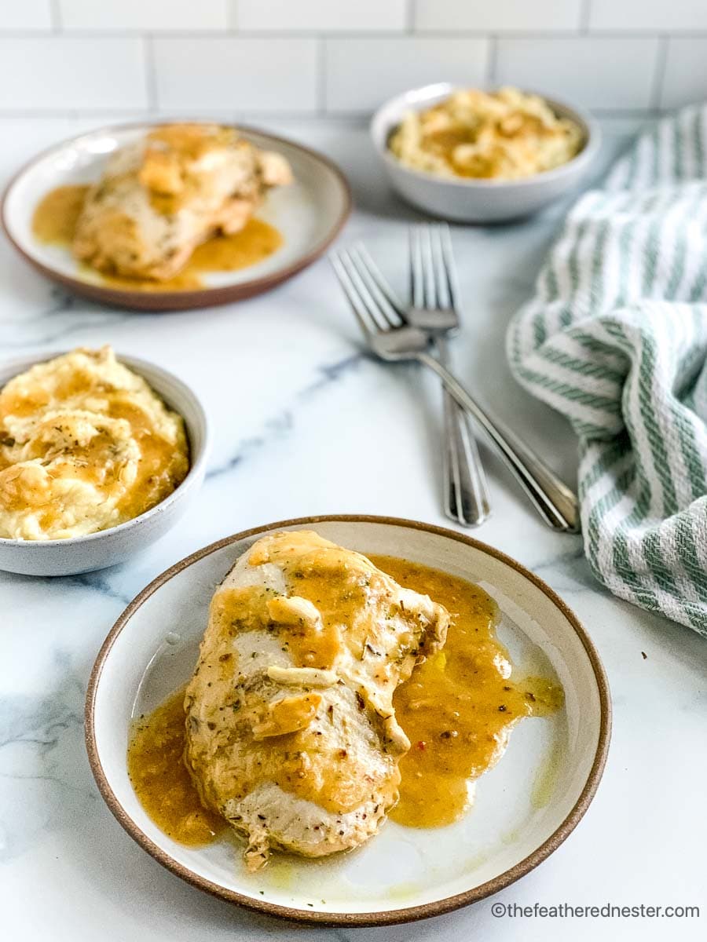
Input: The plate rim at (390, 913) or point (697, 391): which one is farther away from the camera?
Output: Point (697, 391).
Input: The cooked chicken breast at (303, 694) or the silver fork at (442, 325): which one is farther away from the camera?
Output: The silver fork.
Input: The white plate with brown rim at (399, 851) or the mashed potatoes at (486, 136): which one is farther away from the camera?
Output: The mashed potatoes.
